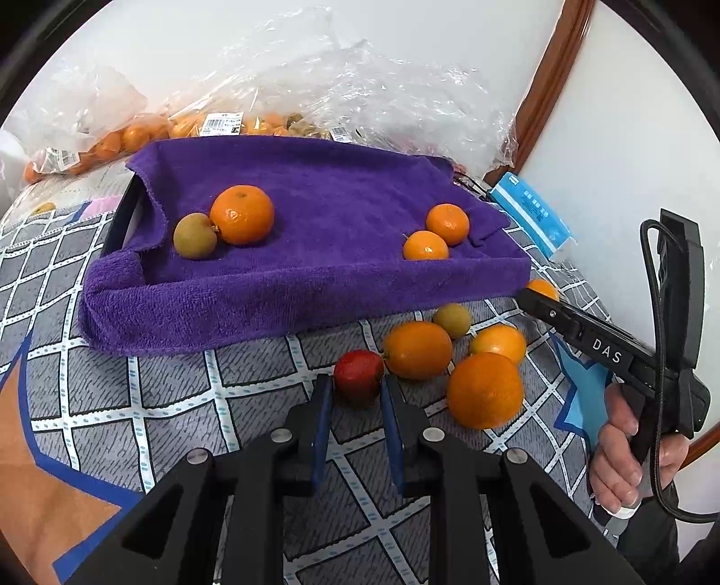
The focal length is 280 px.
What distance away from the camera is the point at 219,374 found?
0.110 m

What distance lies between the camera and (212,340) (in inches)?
4.47

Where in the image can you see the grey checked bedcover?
(180, 405)

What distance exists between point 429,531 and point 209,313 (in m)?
0.133

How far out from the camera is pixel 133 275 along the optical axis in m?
0.091

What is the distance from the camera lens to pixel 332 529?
0.082 metres

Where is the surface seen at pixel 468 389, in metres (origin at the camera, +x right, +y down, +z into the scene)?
(0.052, 0.035, 0.116)

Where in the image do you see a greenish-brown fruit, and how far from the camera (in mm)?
(452, 321), 164 mm

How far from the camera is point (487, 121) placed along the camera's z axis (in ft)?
1.317

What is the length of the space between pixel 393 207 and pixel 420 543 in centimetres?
27.0

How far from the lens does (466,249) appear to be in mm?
247

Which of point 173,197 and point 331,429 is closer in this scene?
point 331,429

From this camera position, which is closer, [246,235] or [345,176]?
[246,235]

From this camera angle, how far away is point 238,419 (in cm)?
10.1

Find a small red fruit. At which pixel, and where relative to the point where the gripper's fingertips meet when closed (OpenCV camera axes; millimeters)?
[359, 375], offset (2, -9, -16)

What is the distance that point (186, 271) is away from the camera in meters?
0.136

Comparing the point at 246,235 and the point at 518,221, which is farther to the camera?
the point at 518,221

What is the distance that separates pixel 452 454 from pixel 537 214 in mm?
417

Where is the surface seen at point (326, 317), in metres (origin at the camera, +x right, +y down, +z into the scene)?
(-0.015, 0.003, 0.139)

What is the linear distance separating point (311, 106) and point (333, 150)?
110mm

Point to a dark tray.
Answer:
[120,221]
